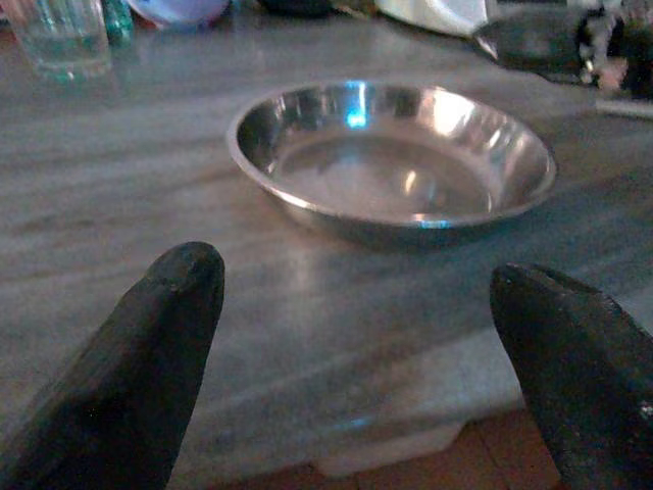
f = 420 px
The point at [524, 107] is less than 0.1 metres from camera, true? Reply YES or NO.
NO
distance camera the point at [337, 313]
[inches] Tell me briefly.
The point at [337, 313] is at a depth of 5.7 inches.
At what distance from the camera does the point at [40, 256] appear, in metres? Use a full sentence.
In this image, the depth of the point at [40, 256] is roughly 0.162 metres.
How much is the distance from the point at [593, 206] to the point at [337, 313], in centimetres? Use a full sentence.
The vector from the point at [593, 206] to the point at [337, 313] has a length of 14.4 centimetres.
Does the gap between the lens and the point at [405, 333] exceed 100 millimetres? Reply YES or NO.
YES
